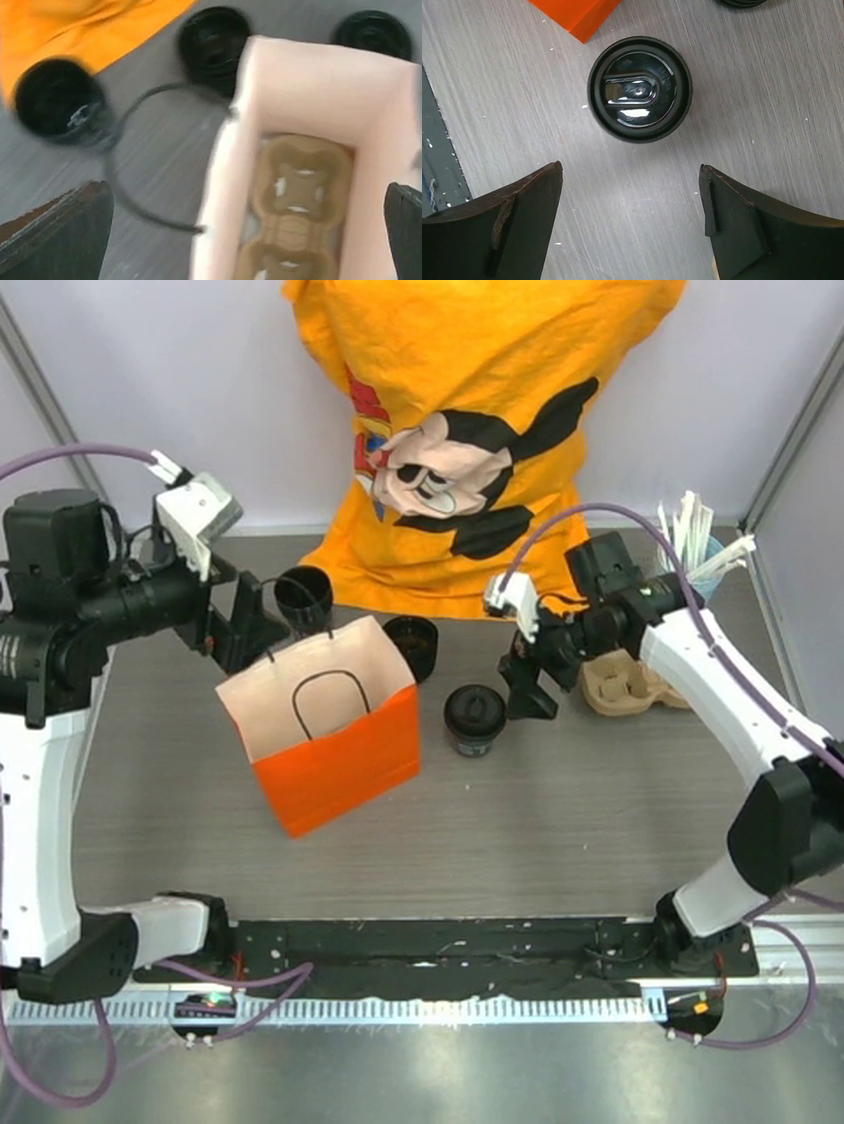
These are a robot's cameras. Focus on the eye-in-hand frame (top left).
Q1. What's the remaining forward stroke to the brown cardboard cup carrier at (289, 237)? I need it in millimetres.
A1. Estimated 160 millimetres.

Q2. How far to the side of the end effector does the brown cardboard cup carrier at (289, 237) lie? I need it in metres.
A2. That's 0.038 metres to the right.

